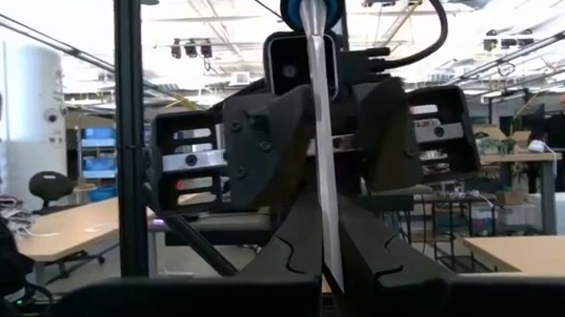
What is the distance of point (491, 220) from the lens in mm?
2579

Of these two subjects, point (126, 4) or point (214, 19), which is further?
point (214, 19)

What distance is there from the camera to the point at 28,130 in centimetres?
374.5

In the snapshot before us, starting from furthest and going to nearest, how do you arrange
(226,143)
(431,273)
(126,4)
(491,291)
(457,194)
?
1. (457,194)
2. (126,4)
3. (226,143)
4. (431,273)
5. (491,291)

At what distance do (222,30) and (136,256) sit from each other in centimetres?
436.7

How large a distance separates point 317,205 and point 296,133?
0.042 metres

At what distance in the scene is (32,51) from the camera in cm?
380.3

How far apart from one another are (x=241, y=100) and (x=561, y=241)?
47.33 inches

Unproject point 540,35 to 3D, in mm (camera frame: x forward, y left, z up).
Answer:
(4334, -3427, 1642)

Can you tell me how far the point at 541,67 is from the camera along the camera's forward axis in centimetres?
450.1

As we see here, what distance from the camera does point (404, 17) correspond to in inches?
158.29

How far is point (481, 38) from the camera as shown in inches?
175.10

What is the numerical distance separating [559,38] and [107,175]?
20.157ft

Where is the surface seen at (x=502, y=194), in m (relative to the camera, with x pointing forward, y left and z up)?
(2.676, -1.772, -0.293)

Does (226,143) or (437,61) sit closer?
(226,143)

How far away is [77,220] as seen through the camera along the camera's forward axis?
2.076 meters

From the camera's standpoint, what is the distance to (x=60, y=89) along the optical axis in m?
4.076

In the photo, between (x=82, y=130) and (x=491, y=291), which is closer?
(x=491, y=291)

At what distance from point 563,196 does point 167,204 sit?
3.262m

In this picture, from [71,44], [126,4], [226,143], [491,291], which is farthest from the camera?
[71,44]

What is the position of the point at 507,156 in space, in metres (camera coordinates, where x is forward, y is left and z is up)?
(2.356, -1.602, 0.011)

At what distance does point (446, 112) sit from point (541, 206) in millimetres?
3005

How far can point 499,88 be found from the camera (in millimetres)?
4663
